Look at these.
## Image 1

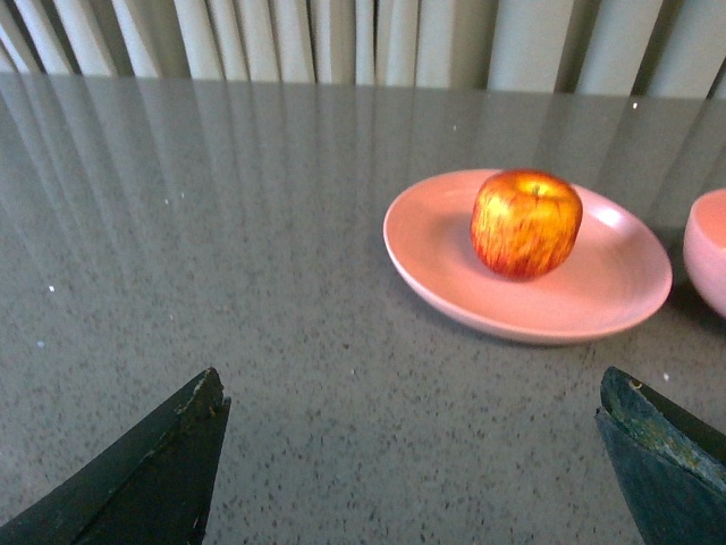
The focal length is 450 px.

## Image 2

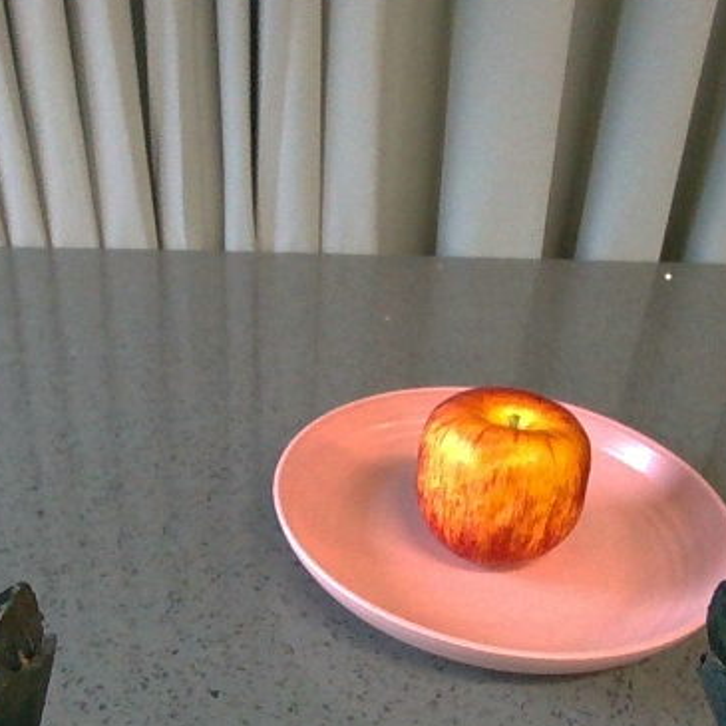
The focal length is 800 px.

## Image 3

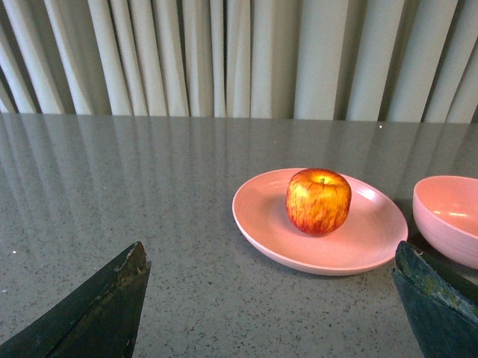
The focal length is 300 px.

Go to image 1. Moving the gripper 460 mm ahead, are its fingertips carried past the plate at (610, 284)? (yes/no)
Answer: yes
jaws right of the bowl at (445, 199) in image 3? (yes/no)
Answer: no
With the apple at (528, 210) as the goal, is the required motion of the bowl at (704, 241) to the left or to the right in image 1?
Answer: left
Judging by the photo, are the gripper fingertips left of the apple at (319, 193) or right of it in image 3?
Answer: left
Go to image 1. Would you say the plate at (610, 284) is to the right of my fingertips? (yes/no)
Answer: yes
